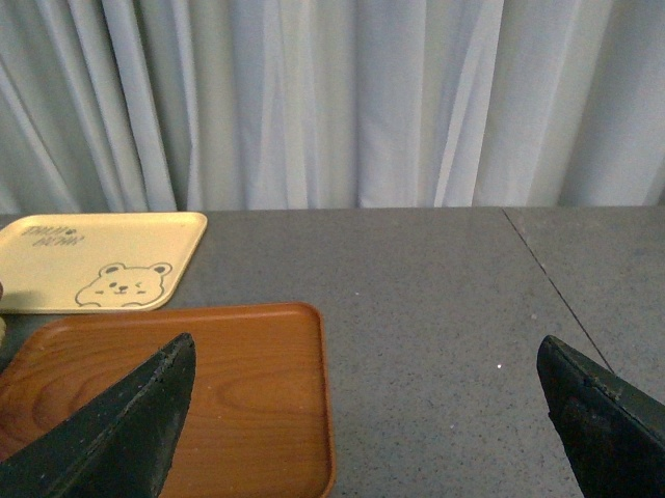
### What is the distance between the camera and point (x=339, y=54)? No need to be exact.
around 0.57 metres

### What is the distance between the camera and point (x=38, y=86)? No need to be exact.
around 0.60 metres

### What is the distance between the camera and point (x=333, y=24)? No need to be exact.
around 0.55 metres

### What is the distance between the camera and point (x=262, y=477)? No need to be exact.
around 0.32 metres

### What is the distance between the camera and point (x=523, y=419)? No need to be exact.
around 0.36 metres

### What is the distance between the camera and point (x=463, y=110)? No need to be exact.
around 0.57 metres

